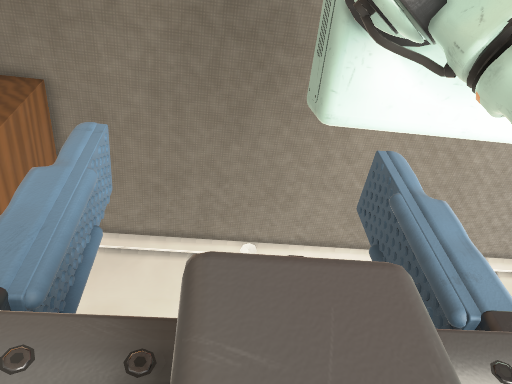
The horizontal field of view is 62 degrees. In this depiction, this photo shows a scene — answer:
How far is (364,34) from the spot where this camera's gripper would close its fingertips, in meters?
0.366

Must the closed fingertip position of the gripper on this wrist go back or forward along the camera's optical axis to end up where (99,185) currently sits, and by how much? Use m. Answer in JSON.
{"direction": "back", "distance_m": 0.022}

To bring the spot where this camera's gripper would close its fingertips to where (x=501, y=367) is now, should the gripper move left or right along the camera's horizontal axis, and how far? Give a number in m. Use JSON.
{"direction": "right", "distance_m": 0.047}

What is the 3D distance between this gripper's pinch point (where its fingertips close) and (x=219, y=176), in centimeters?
130.0

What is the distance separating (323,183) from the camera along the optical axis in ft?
4.889

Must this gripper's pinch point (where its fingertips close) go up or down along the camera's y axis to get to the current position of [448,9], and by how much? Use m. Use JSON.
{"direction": "up", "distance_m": 0.104}

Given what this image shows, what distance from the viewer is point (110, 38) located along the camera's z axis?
45.78 inches

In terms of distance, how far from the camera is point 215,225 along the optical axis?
1.582 meters

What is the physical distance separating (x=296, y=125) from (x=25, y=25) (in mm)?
808

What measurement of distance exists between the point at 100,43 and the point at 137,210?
592 mm

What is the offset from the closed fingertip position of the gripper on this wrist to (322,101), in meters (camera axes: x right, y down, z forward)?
(0.083, -0.098, 0.340)

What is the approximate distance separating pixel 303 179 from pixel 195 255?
56.35 inches

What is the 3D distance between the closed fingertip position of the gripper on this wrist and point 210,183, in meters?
1.318

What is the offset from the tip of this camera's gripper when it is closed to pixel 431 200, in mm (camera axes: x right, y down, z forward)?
(59, 11, -27)

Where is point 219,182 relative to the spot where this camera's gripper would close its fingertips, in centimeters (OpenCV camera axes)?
(-12.1, -2.4, 130.8)

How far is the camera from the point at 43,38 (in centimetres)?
115.4

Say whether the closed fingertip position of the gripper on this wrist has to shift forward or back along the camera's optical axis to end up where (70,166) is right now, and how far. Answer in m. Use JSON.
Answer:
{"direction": "back", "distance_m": 0.038}

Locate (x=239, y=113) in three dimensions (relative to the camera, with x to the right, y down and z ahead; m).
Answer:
(-0.051, -0.243, 1.315)

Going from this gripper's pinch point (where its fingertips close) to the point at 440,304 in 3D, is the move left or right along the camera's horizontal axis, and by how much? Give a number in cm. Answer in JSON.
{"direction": "right", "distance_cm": 4.9}

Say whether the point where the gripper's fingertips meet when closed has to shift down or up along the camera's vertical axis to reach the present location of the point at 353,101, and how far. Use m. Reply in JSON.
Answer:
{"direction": "up", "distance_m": 0.097}
